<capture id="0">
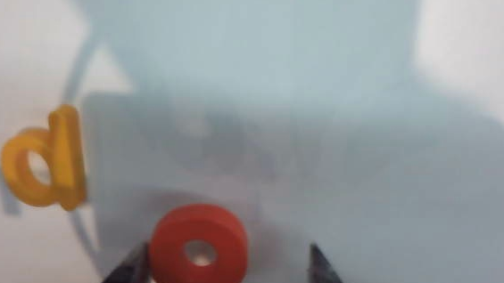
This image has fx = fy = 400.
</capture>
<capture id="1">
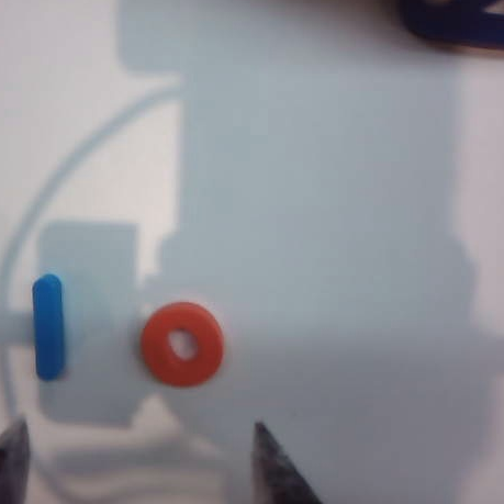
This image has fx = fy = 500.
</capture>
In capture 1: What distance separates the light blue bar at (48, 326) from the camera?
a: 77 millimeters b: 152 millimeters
b
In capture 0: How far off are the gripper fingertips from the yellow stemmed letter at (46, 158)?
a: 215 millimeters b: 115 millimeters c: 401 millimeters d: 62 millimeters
d
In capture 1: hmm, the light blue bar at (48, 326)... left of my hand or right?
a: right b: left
b
